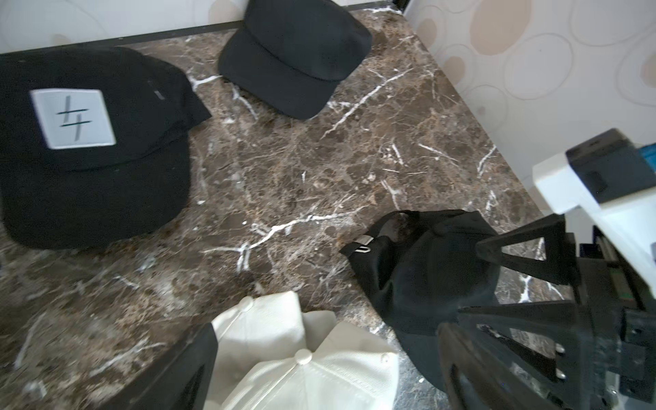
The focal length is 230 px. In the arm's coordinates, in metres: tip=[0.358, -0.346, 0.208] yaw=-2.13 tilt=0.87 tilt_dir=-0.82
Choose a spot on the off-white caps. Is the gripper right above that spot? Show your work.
Off-white caps: at (302, 354)
Spot straight below the gripper: (283, 313)
Offset right in the image: about 0.014 m
Offset up in the image: about -0.029 m
Image right, in the arm's axes = (cos(yaw), sin(yaw)) = (cos(-2.13), sin(-2.13)) = (-0.531, -0.848)
Image up, in the arm's axes = (-sin(yaw), cos(yaw)) = (0.848, -0.531)
Move = offset right * image right + offset up * image up = 0.014 * (-0.531, -0.848) + (-0.029) * (0.848, -0.531) = (-0.032, 0.004) m
New position = tip + move = (0.358, -0.346) + (-0.032, 0.004) = (0.326, -0.342) m
Length of the move = sqrt((-0.032)^2 + 0.004^2) = 0.032 m
Lined up (within 0.02 m)? 0.032 >= 0.02, so no
